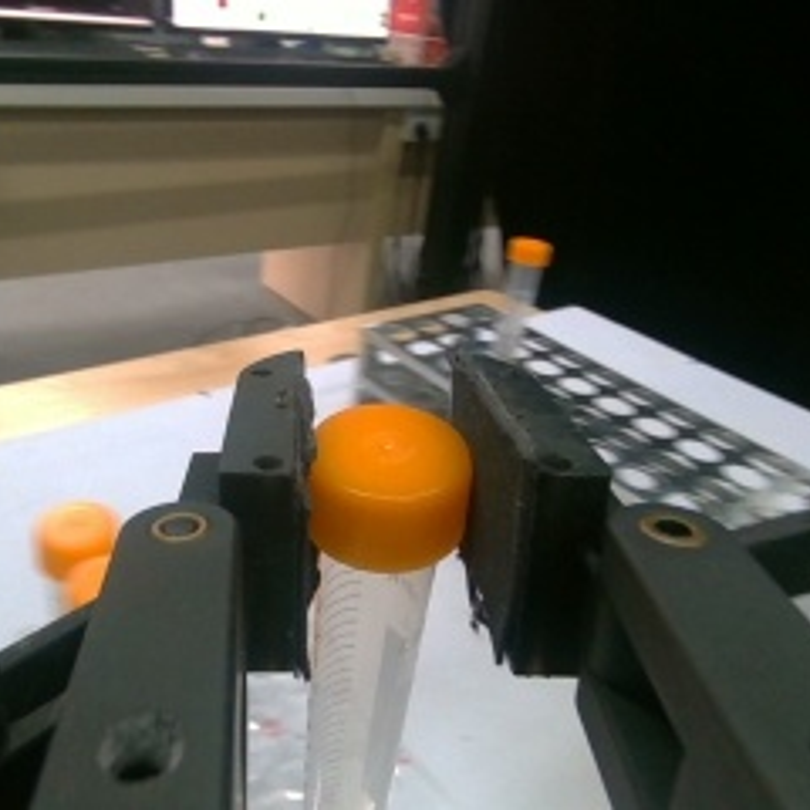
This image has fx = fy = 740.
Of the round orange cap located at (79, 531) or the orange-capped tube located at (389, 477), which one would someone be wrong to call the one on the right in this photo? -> The round orange cap.
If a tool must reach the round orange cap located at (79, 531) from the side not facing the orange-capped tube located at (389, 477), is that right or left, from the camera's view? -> Left.
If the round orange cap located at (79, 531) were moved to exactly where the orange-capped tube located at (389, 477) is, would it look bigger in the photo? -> Yes.
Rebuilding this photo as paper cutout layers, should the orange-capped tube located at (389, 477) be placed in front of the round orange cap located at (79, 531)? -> Yes.
